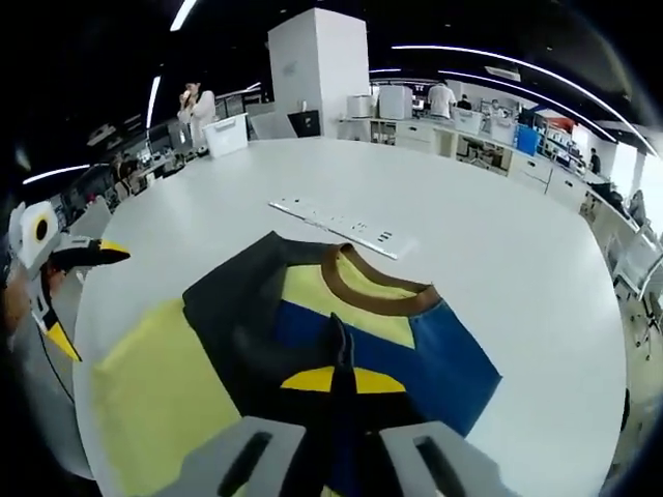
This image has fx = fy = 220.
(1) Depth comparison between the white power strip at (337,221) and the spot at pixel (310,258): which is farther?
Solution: the white power strip at (337,221)
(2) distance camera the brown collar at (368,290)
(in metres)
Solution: approx. 0.227 metres
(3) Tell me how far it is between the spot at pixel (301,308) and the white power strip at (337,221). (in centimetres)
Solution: approx. 17.8 centimetres
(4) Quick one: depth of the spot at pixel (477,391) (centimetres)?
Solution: approx. 13.4 centimetres
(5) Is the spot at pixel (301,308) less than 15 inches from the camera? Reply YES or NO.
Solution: YES
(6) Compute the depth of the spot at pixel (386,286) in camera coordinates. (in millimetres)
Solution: approx. 230 millimetres
